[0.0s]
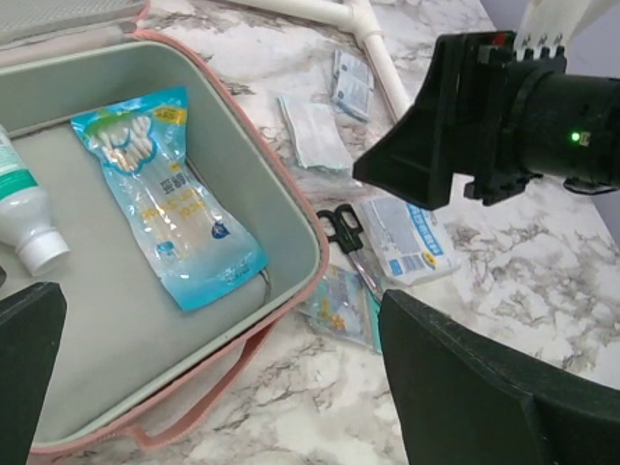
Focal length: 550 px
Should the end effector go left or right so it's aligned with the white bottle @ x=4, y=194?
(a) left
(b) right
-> a
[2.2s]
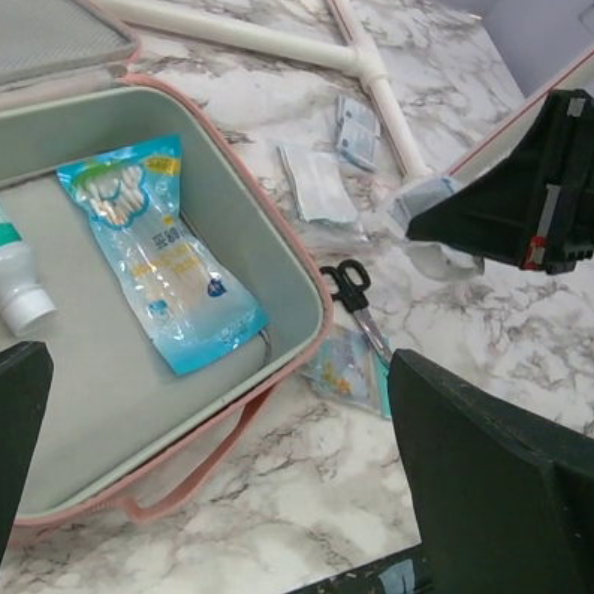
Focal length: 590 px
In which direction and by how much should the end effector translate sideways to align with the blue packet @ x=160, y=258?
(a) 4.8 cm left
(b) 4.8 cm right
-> a
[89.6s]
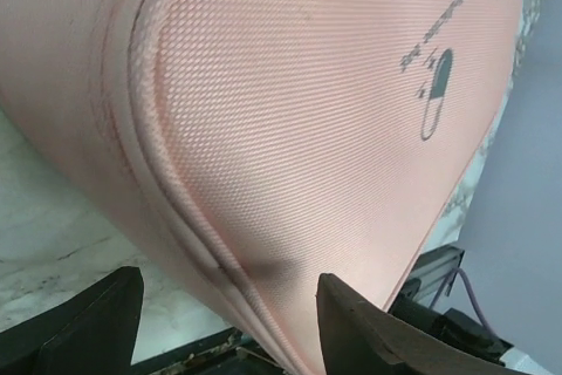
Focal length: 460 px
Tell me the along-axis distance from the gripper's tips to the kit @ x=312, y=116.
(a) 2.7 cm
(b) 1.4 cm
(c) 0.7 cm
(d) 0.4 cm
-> a
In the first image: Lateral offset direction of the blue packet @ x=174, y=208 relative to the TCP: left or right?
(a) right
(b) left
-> b
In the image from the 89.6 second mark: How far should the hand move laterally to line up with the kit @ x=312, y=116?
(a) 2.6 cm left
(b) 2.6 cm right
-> b
